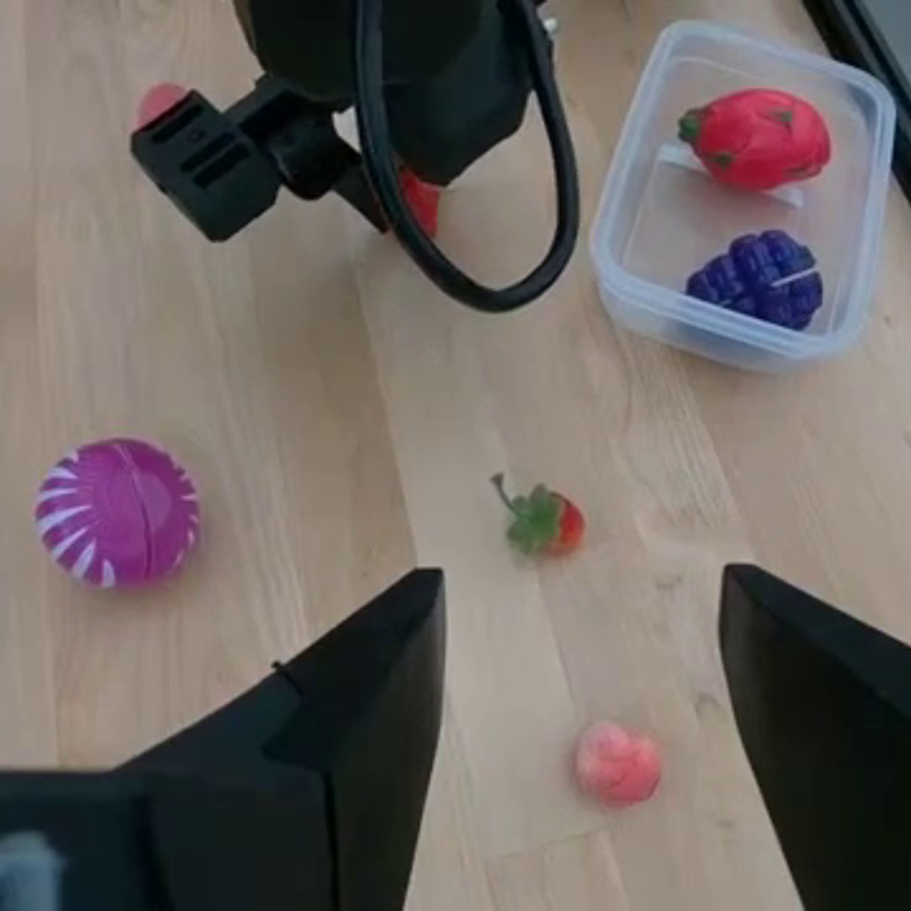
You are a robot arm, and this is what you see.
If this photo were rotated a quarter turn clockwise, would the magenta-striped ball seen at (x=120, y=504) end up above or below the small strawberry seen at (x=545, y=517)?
Above.
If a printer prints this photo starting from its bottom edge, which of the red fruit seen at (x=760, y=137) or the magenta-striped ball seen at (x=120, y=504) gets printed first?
The magenta-striped ball.
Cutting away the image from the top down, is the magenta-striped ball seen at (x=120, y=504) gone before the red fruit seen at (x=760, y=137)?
No.
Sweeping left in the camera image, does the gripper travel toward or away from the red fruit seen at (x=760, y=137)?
Away from.
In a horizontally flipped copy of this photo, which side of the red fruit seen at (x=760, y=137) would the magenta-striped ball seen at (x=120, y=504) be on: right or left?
Right.
